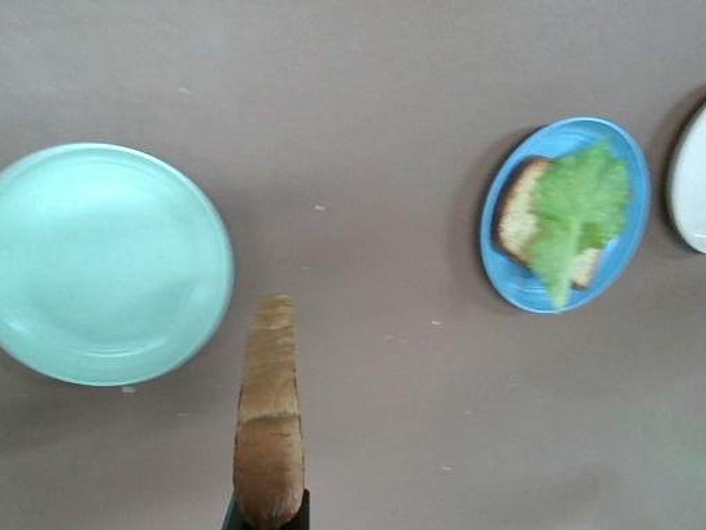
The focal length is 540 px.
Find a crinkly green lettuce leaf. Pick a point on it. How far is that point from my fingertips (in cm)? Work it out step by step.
Where the fingertips would meet: pixel (269, 518), depth ≈ 16.4 cm
Crinkly green lettuce leaf: pixel (580, 198), depth ≈ 50.7 cm
Ahead = object depth - fingertip depth = 50.7 - 16.4 = 34.3 cm
Right of the fingertips ≈ 27.4 cm
Down from the fingertips ≈ -17.4 cm
Total distance = √(ahead² + right² + down²) = √(34.3² + 27.4² + (-17.4)²) = 47.2 cm
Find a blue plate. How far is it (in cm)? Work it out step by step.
Position in the image: (97, 265)
Opposite edges: (96, 144), (96, 384)
Apparent span = 384 - 144 = 240 px
Physical span ≈ 19.7 cm
Distance = focal length × physical span / apparent span = 540 × 19.7 / 240 = 44.3 cm
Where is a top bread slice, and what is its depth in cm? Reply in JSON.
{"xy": [515, 230], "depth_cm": 52.7}
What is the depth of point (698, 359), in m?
0.703
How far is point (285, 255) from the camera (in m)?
0.492
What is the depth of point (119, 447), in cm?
50.7
